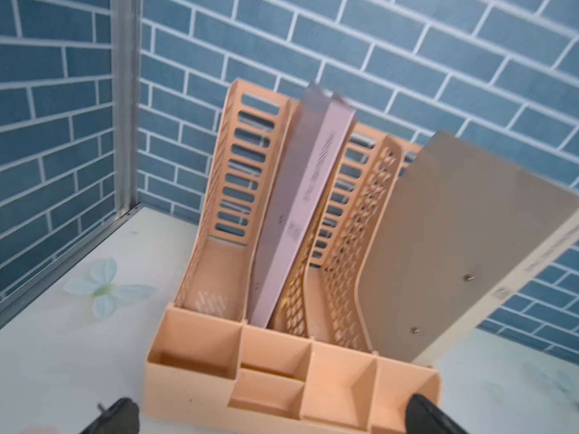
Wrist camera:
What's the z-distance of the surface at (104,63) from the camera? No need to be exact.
approximately 442 mm
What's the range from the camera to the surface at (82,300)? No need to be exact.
approximately 351 mm
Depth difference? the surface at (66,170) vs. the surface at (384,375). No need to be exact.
approximately 96 mm
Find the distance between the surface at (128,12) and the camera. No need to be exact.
approximately 435 mm
